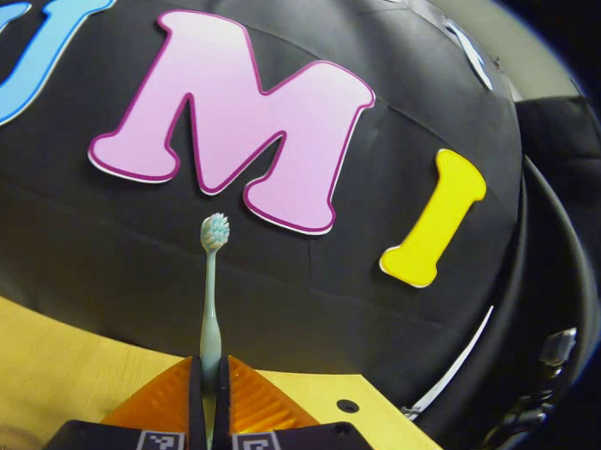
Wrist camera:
depth from camera for the spot at pixel (290, 79)
Answer in millimeters. Answer: 356 mm, roughly.
depth from camera for the spot at pixel (85, 394)
Answer in millimeters. Answer: 211 mm, roughly.
depth from camera for the spot at pixel (54, 322)
Answer in millimeters. Answer: 312 mm, roughly.
